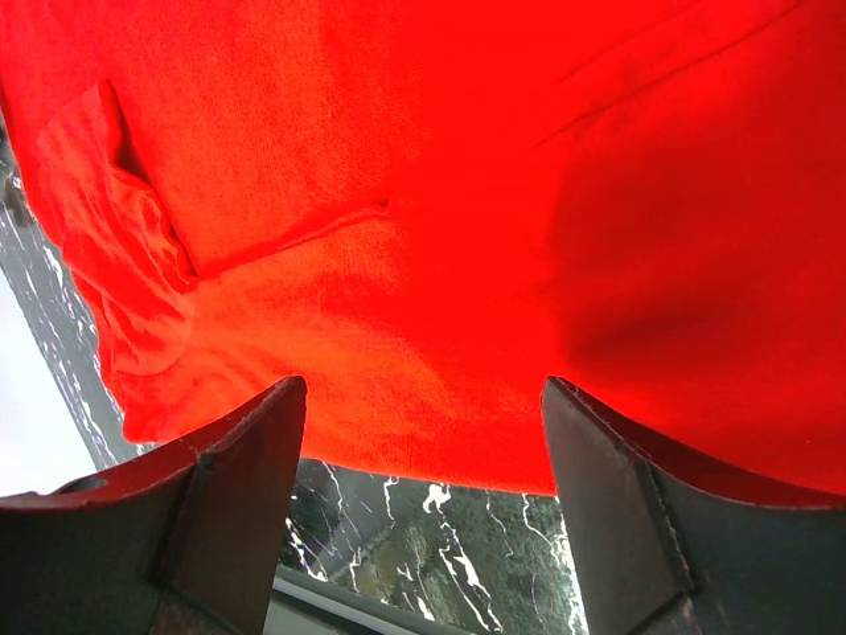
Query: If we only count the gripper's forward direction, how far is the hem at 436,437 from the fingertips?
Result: 0.7 inches.
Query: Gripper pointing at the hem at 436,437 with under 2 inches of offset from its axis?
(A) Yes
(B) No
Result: B
